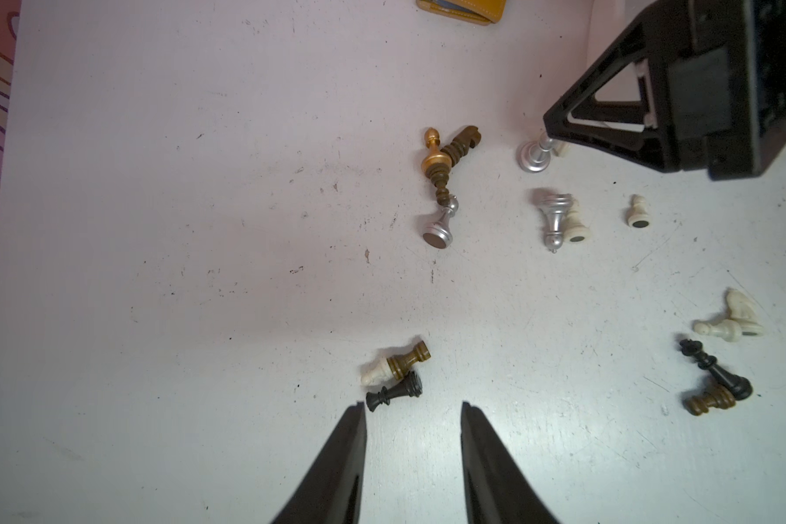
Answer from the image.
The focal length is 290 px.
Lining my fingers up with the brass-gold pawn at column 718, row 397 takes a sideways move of 0.22 m right.
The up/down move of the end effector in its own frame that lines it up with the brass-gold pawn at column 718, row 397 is 0.09 m down.
